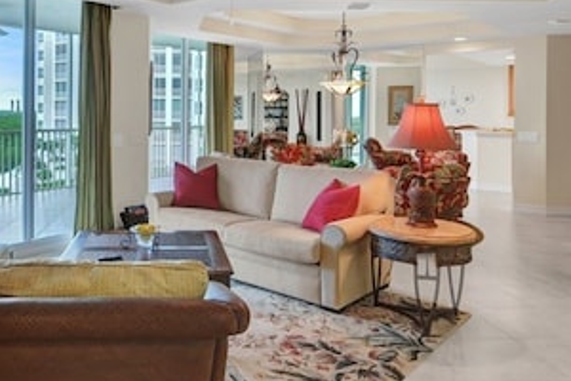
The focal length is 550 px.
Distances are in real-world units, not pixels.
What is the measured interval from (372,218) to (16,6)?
3.72 m

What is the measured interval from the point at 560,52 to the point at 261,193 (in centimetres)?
536

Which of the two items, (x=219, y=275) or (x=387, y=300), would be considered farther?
(x=387, y=300)

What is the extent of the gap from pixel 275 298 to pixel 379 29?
553 cm

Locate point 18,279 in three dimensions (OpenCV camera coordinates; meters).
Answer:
(-0.87, 0.29, 1.71)

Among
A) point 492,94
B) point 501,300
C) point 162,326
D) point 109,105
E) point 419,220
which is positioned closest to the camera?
point 162,326

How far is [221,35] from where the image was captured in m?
7.58

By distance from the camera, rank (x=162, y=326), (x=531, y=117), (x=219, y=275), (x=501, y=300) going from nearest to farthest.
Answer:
(x=162, y=326)
(x=219, y=275)
(x=501, y=300)
(x=531, y=117)

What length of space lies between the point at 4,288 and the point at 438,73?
10.6 metres

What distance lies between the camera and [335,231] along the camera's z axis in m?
3.88

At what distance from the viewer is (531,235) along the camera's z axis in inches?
277

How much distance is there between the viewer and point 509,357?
3.60 m

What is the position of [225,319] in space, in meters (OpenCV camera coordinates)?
(-0.20, 0.39, 1.76)

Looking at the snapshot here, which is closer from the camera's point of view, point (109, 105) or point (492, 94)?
point (109, 105)

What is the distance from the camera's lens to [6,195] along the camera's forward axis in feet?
16.4

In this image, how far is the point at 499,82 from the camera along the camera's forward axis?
1078cm

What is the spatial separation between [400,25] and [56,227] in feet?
18.7

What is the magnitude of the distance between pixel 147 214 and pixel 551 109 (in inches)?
226

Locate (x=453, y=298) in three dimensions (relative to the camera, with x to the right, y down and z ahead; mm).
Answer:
(1154, 735, 4405)

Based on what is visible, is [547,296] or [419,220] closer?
[419,220]

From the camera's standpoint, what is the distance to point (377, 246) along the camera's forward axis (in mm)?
3899

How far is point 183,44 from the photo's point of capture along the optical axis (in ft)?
26.3

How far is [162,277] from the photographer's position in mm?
1821
